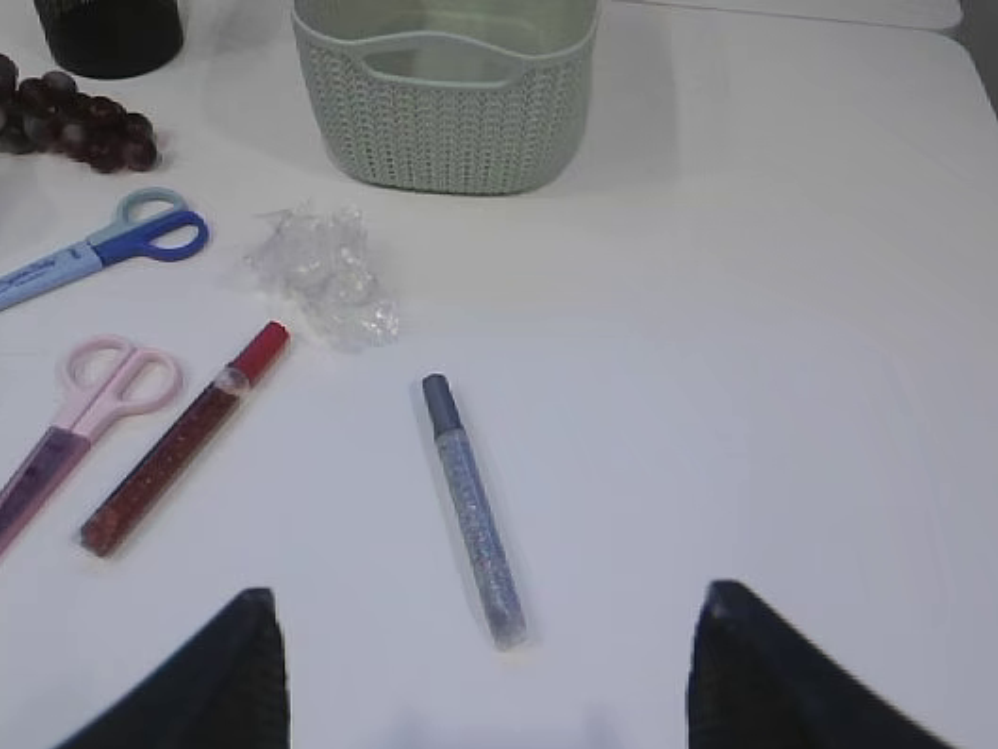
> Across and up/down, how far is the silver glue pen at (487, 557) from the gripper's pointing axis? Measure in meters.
0.004m right and 0.126m down
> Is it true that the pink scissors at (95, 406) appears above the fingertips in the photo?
yes
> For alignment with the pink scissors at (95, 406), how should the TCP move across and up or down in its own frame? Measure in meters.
0.163m left and 0.089m down
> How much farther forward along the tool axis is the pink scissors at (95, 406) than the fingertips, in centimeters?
27.3cm
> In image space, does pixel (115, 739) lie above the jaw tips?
no
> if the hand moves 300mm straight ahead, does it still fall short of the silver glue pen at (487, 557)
no
